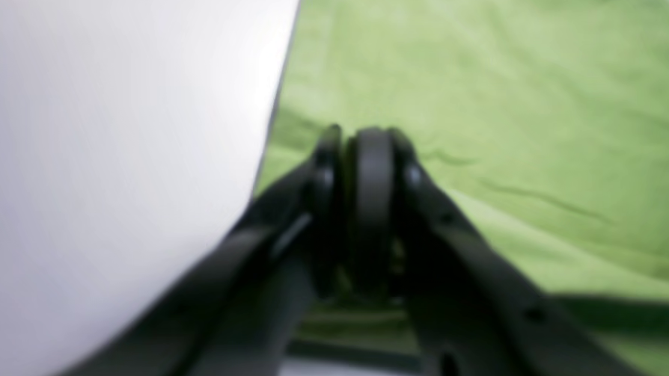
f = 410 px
Weighing the surface at x=476, y=259 against the surface at x=301, y=31 for camera distance, the nearer is the surface at x=476, y=259.
The z-distance from the camera to the surface at x=501, y=298 is 6.3 cm.
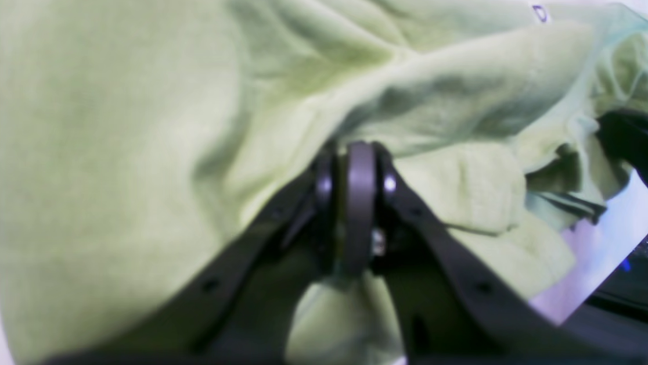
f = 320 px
The z-distance from the camera to the surface at x=256, y=293 is 7.0 cm.
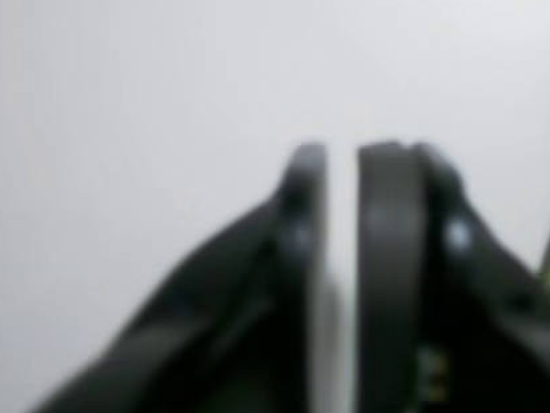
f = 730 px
The z-distance from the camera to the surface at x=56, y=321 is 15.5 cm.
